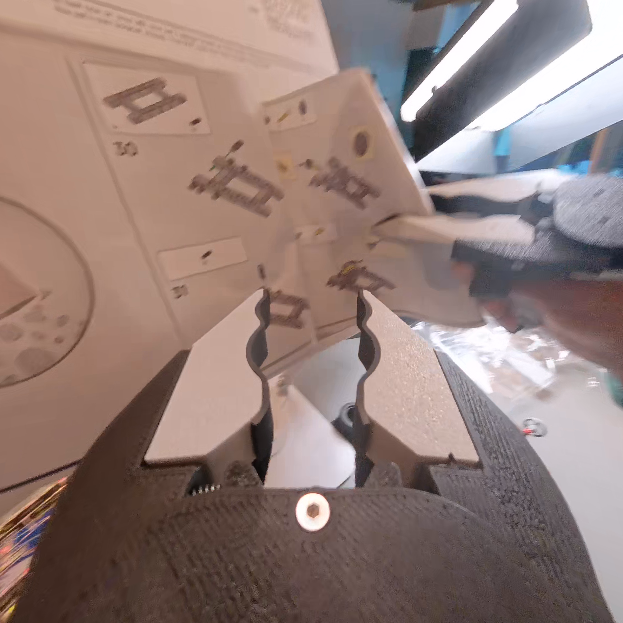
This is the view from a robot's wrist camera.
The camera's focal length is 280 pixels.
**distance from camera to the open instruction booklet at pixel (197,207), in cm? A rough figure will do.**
Around 19 centimetres.

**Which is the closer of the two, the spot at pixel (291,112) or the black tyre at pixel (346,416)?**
The spot at pixel (291,112).

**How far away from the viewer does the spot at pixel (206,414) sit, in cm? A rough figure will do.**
Around 7 centimetres.

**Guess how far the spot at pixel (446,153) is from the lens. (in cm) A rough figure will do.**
Around 48 centimetres.

